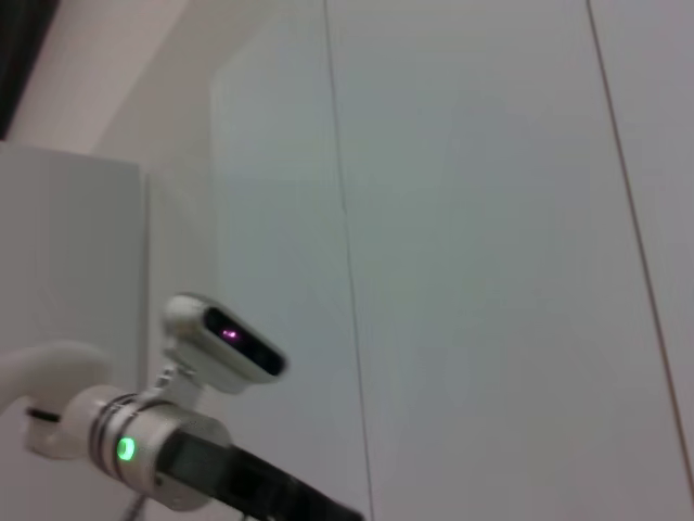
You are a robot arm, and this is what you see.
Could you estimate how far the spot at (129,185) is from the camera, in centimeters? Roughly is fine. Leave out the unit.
123

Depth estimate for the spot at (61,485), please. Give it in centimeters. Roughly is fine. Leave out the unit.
111

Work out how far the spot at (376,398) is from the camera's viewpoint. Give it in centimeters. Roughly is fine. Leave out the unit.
67

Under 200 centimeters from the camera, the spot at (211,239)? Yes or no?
Yes

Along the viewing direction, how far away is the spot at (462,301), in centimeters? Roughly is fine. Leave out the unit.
59

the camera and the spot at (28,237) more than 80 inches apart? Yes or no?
No

